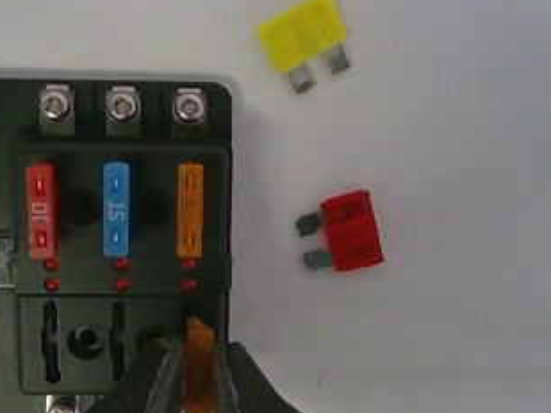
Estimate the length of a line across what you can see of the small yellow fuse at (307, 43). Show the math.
Physical span ≈ 2.0 cm
Edge pixels: (271, 63), (345, 23)
Span in pixels = sqrt((345 - 271)^2 + (63 - 23)^2) = 84 px
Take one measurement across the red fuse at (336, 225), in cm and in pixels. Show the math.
Physical span ≈ 1.9 cm
Edge pixels: (330, 198), (346, 271)
Span in pixels = sqrt((346 - 330)^2 + (271 - 198)^2) = 75 px
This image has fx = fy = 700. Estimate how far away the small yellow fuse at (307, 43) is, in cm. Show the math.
Depth = focal length * physical span / span in pixels = 700 * 2.0 / 84 = 16.7 cm
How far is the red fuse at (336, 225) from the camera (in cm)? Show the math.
Depth = focal length * physical span / span in pixels = 700 * 1.9 / 75 = 17.7 cm
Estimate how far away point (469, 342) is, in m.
0.184
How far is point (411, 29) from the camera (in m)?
0.168
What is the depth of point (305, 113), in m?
0.171
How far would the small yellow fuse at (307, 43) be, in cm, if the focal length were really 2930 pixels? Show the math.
Depth = focal length * physical span / span in pixels = 2930 * 2.0 / 84 = 69.8 cm
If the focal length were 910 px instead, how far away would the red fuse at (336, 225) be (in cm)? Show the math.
Depth = focal length * physical span / span in pixels = 910 * 1.9 / 75 = 23.1 cm
